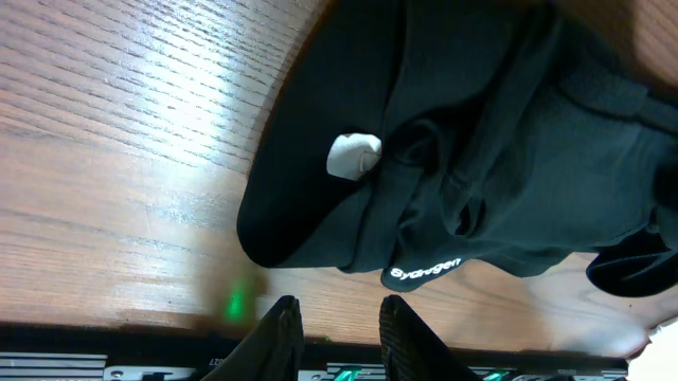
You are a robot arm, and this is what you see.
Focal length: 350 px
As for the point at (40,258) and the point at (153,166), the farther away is the point at (40,258).
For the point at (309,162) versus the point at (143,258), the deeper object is the point at (143,258).
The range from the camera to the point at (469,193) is 6.7 inches.
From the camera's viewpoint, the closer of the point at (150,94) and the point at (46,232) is the point at (150,94).
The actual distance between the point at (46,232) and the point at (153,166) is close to 3.4 inches.
